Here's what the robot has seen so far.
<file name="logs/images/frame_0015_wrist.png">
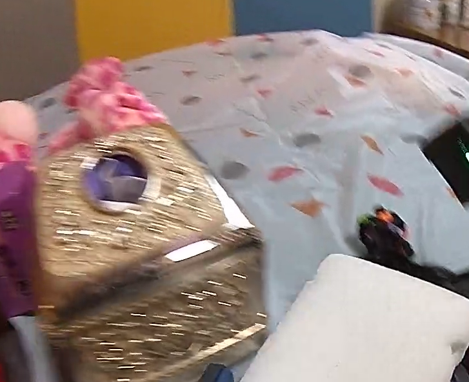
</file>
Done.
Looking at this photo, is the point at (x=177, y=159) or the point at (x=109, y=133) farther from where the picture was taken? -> point at (x=109, y=133)
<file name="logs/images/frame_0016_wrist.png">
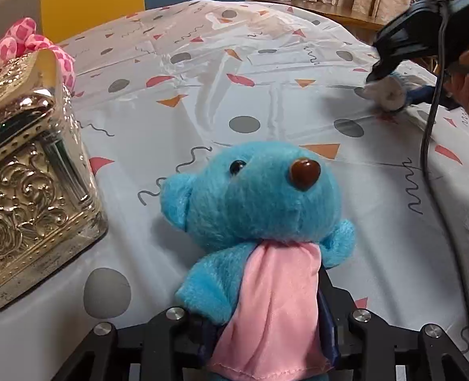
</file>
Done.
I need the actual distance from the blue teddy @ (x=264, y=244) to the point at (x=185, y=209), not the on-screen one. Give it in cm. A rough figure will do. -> 4
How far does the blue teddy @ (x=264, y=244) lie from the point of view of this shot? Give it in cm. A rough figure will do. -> 9
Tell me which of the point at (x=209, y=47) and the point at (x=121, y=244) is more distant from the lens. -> point at (x=209, y=47)
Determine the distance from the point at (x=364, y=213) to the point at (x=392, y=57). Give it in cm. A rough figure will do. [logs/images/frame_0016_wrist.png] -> 17
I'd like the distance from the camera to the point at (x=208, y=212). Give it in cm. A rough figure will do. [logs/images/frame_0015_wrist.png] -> 20
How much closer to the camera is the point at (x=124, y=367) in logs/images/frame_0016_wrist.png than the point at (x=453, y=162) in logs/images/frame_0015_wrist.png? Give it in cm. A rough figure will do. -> 10
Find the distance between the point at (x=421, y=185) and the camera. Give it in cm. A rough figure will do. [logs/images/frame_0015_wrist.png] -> 38
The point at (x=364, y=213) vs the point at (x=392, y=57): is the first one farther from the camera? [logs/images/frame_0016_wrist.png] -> no
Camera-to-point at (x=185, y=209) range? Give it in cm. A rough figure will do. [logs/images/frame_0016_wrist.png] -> 10
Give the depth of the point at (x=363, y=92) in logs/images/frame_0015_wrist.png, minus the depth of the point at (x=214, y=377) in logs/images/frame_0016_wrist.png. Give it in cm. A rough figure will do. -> 48
